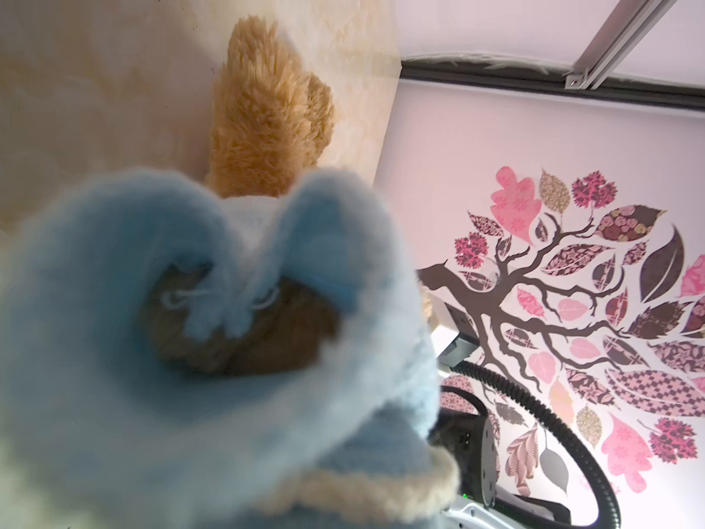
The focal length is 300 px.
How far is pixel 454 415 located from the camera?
260mm

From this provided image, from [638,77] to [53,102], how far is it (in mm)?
955

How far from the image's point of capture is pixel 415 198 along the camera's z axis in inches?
30.76

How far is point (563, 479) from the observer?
2.396ft

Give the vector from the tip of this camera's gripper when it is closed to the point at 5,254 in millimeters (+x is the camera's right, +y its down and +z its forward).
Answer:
(-149, -51, 28)

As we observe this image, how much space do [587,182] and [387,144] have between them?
0.470 m

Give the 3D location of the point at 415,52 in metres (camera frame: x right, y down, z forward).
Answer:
(0.156, -0.499, 0.730)

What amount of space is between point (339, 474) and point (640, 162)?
91.0cm

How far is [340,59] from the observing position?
15.45 inches

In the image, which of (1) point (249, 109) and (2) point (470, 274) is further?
(2) point (470, 274)

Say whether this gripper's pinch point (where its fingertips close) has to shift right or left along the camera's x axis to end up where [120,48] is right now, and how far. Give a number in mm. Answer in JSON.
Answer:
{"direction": "left", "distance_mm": 116}

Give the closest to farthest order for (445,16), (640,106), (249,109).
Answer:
(249,109) < (445,16) < (640,106)

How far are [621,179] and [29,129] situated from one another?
933 mm

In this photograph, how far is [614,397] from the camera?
0.690 m

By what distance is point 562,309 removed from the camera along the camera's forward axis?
2.320 feet

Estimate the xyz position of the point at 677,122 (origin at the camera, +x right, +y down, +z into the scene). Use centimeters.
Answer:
(69.3, -28.4, 65.2)

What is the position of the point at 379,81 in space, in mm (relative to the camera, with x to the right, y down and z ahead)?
(53, -345, 583)

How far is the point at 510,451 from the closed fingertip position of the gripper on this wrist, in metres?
0.845

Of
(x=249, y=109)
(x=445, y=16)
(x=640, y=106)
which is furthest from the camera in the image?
(x=640, y=106)

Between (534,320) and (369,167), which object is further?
(534,320)

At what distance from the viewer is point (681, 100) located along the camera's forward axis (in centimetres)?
63.8

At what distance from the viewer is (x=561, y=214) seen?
706 millimetres

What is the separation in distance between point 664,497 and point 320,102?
1.013m

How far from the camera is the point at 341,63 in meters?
0.396

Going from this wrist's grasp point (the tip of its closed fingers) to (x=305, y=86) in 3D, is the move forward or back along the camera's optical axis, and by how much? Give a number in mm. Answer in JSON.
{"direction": "forward", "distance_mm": 81}

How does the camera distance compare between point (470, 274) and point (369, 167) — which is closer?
point (369, 167)
